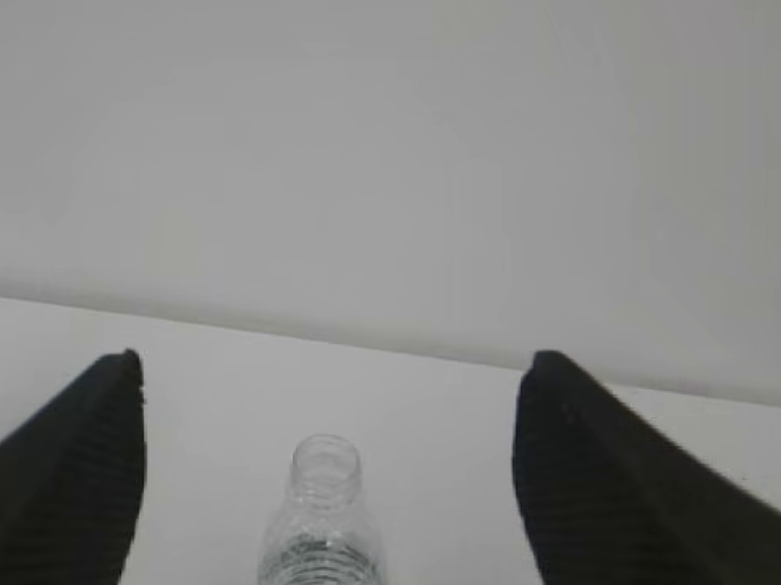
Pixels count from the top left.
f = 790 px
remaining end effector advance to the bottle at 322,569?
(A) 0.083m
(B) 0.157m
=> (B)
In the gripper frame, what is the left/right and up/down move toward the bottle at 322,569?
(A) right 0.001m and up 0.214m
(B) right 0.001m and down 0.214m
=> (B)
